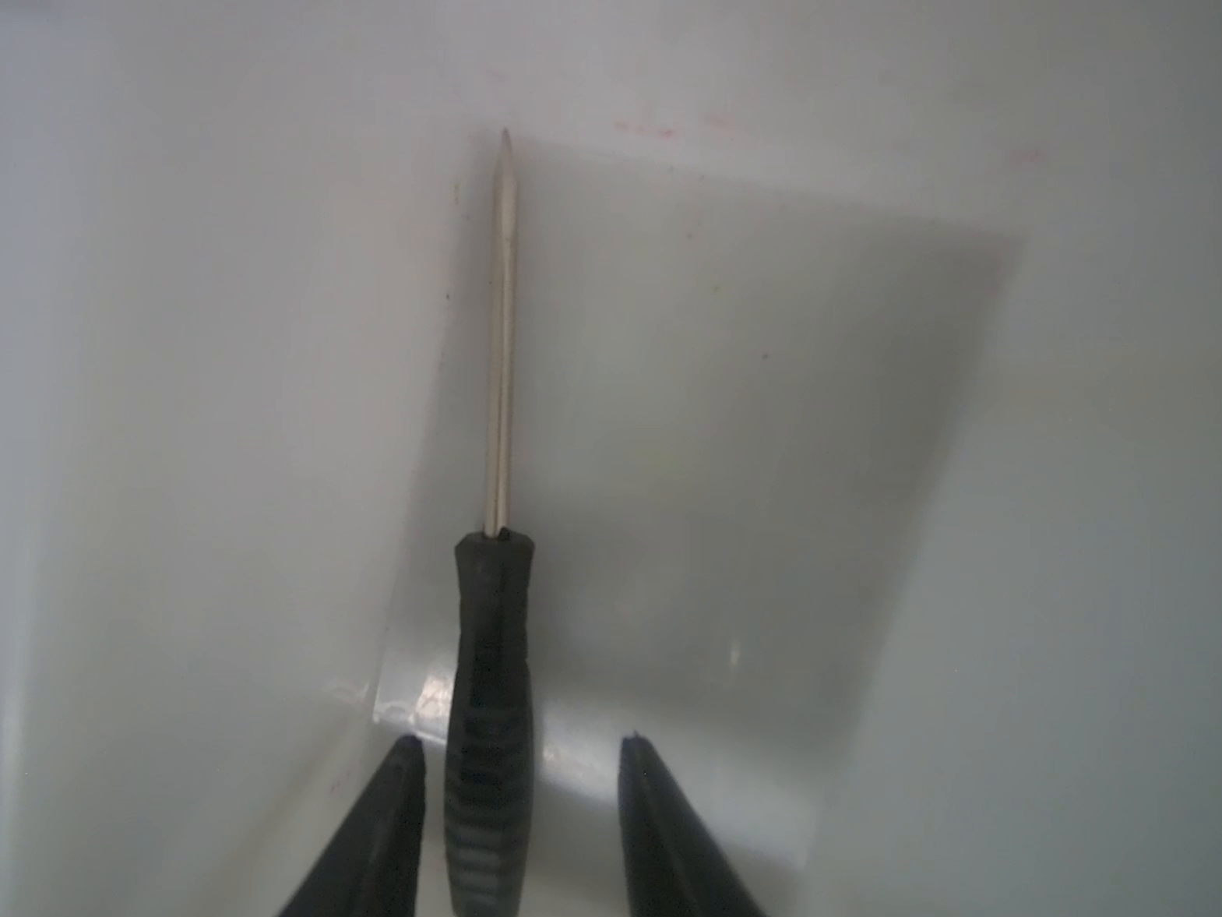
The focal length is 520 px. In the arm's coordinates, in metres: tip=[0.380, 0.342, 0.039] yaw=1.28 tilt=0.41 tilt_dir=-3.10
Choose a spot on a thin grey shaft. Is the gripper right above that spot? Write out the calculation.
Thin grey shaft: pixel (506, 189)
Where the gripper would land: (556, 702)
Gap right in the picture ≈ -0.010 m
Gap up in the picture ≈ 0.099 m
Picture right, in the arm's axes = (cos(yaw), sin(yaw)) = (cos(1.28), sin(1.28)) = (0.287, 0.958)
Picture up, in the arm's axes = (-sin(yaw), cos(yaw)) = (-0.958, 0.287)
Move = gap right × picture right + gap up × picture up = -0.010 × (0.287, 0.958) + 0.099 × (-0.958, 0.287) = (-0.098, 0.019) m
Goal = tip + move = (0.380, 0.342) + (-0.098, 0.019) = (0.282, 0.361) m
Length of the move = √((-0.098)² + 0.019²) = 0.100 m
Lined up (within 0.02 m)? 0.100 ≥ 0.02, so no
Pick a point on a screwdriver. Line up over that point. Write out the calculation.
Screwdriver: pixel (495, 874)
Where the gripper would land: (556, 702)
Gap right in the picture ≈ -0.010 m
Gap up in the picture ≈ -0.024 m
Picture right, in the arm's axes = (cos(yaw), sin(yaw)) = (cos(1.28), sin(1.28)) = (0.287, 0.958)
Picture up, in the arm's axes = (-sin(yaw), cos(yaw)) = (-0.958, 0.287)
Move = gap right × picture right + gap up × picture up = -0.010 × (0.287, 0.958) + (-0.024) × (-0.958, 0.287) = (0.020, -0.016) m
Goal = tip + move = (0.380, 0.342) + (0.020, -0.016) = (0.400, 0.326) m
Length of the move = √(0.020² + (-0.016)²) = 0.026 m
Lined up before moving (within 0.02 m)? 0.026 ≥ 0.02, so no
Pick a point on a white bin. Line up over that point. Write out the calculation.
White bin: pixel (911, 391)
Where the gripper would land: (556, 702)
Gap right in the picture ≈ 0.066 m
Gap up in the picture ≈ 0.063 m
Picture right, in the arm's axes = (cos(yaw), sin(yaw)) = (cos(1.28), sin(1.28)) = (0.287, 0.958)
Picture up, in the arm's axes = (-sin(yaw), cos(yaw)) = (-0.958, 0.287)
Move = gap right × picture right + gap up × picture up = 0.066 × (0.287, 0.958) + 0.063 × (-0.958, 0.287) = (-0.041, 0.081) m
Goal = tip + move = (0.380, 0.342) + (-0.041, 0.081) = (0.339, 0.423) m
Length of the move = √((-0.041)² + 0.081²) = 0.091 m
Lined up before moving (within 0.02 m)? 0.091 ≥ 0.02, so no
